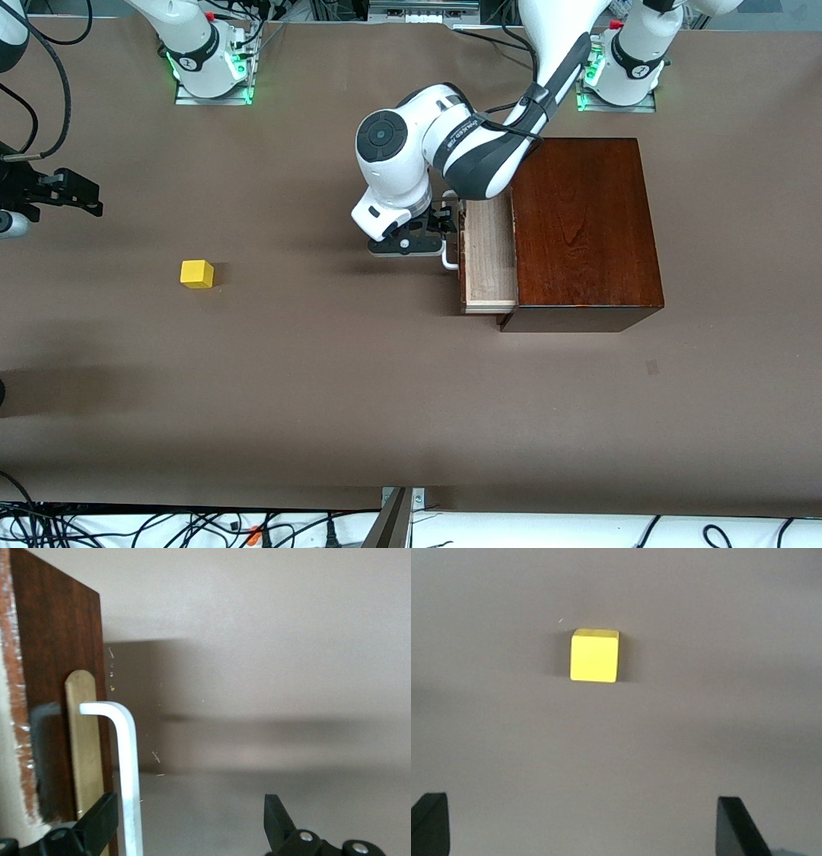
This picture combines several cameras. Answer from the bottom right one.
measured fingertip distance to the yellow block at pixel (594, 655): 32.6cm.
